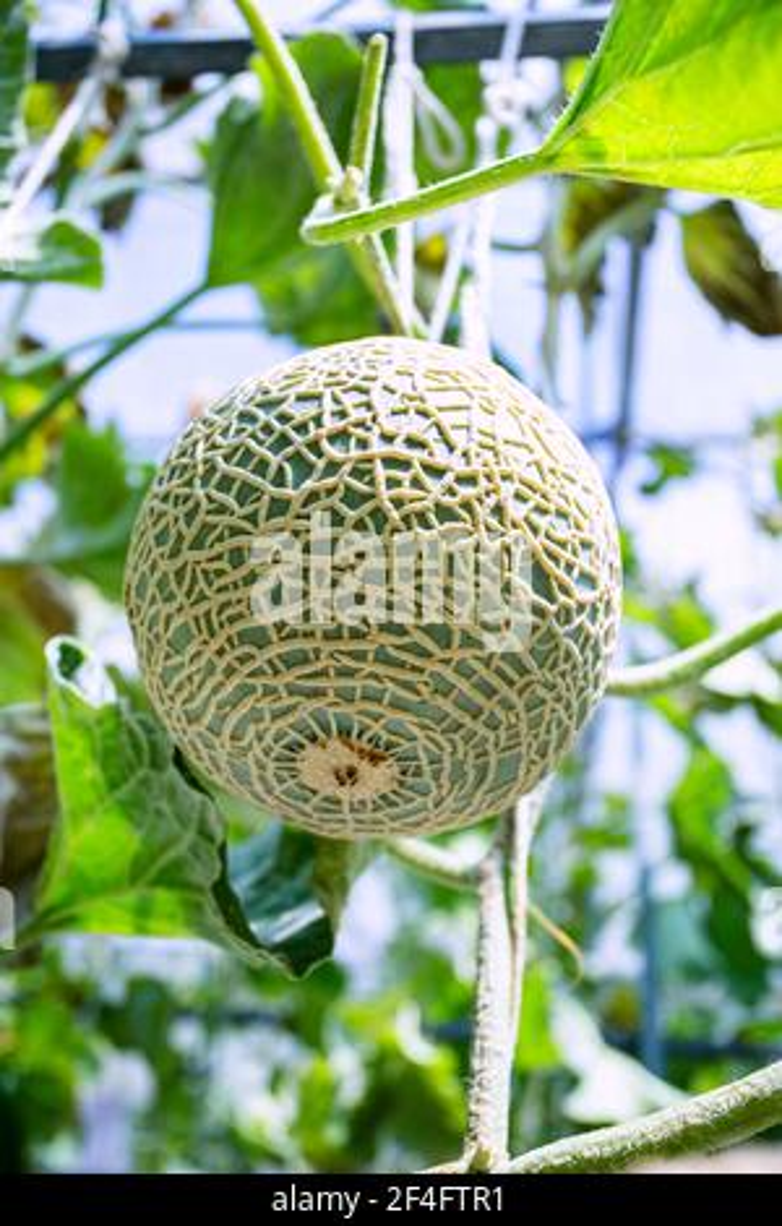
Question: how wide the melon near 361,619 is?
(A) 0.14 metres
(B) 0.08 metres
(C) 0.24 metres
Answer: A

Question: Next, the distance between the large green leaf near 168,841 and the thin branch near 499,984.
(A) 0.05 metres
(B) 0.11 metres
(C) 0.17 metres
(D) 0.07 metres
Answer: C

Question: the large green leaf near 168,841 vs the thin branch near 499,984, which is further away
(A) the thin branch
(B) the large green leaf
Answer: B

